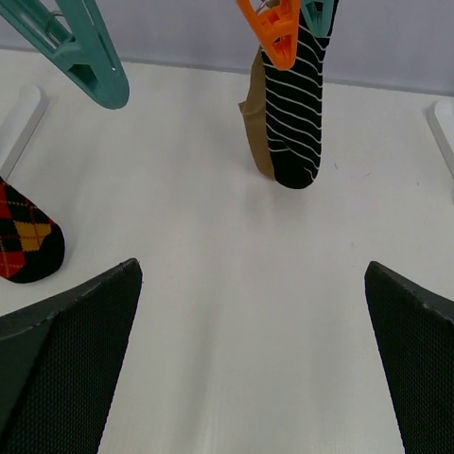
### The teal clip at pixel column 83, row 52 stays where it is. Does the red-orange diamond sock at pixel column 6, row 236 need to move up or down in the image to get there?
up

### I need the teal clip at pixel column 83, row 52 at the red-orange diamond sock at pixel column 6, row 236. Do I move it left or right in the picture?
left

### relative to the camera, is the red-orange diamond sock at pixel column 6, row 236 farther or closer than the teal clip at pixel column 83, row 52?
farther

